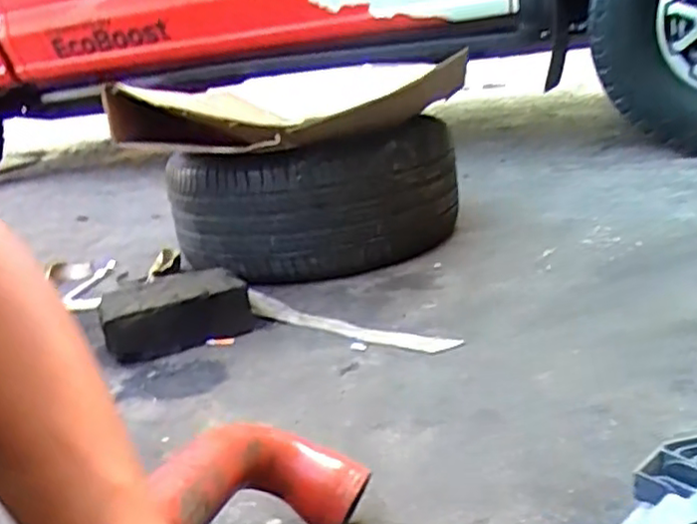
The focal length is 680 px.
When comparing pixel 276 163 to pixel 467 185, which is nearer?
pixel 276 163

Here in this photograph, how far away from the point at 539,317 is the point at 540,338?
0.095 metres

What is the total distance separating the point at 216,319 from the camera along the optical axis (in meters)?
1.241

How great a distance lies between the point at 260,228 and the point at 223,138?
21.0cm

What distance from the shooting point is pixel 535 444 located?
2.663 feet

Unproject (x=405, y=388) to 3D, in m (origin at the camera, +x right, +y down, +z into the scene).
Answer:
(0.081, 0.179, 0.964)

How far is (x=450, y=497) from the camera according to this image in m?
0.747

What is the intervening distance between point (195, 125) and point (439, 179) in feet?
1.805

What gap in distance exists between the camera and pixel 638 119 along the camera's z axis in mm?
2212

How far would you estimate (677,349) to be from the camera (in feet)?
3.209

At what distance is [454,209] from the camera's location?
5.140ft

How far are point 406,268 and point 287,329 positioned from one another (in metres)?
0.330

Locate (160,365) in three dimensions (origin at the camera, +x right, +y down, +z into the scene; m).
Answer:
(-0.338, 0.185, 1.221)

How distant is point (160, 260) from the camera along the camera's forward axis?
1801 millimetres

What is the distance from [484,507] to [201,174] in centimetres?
106.2

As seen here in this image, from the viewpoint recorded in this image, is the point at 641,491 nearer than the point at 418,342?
Yes

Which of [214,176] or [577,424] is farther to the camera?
[214,176]

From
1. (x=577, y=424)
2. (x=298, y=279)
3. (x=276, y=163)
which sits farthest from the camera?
(x=298, y=279)

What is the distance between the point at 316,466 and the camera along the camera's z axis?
66.6 cm

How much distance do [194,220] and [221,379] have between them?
0.635 m

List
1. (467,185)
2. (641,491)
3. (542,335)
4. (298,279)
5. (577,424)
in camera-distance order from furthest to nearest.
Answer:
(467,185)
(298,279)
(542,335)
(577,424)
(641,491)

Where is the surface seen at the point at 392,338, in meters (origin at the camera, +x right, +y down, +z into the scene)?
(0.077, 0.132, 1.174)

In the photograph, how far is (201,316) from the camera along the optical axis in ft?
4.022
